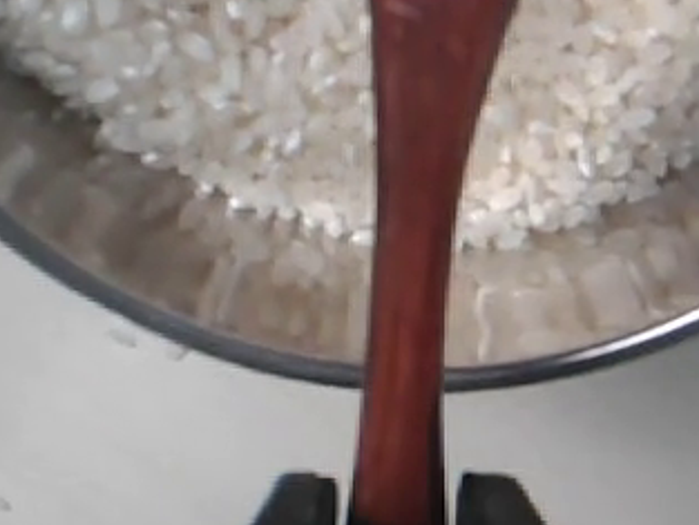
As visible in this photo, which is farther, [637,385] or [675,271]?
[637,385]

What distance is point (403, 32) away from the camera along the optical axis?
90mm

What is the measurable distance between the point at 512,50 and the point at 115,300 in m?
0.060

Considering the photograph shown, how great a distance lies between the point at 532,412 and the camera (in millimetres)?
219

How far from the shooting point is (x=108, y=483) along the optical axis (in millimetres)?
238

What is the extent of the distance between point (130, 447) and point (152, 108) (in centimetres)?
10.4

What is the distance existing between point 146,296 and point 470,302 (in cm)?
4.6

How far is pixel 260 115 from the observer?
0.492 feet

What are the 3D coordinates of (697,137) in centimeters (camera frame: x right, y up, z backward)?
(4.7, 1.7, -14.7)

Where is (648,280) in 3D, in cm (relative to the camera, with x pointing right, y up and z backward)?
(4.0, -0.2, -14.4)

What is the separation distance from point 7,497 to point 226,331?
123 millimetres

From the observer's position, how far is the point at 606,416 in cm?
21.7

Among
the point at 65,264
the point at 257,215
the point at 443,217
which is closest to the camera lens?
the point at 443,217

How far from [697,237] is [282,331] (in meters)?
0.057

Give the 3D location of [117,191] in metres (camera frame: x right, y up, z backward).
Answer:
(-0.032, 0.010, -0.157)

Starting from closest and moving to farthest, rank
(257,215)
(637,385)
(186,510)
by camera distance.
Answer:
(257,215) < (637,385) < (186,510)

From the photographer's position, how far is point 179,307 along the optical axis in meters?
0.143

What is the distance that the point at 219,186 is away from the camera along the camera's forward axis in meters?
0.159

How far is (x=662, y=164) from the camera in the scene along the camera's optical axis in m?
0.149

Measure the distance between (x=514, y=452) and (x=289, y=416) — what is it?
0.047m

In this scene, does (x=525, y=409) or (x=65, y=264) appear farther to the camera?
(x=525, y=409)

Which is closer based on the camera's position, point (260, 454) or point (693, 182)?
point (693, 182)

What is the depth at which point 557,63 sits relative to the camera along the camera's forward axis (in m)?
0.144
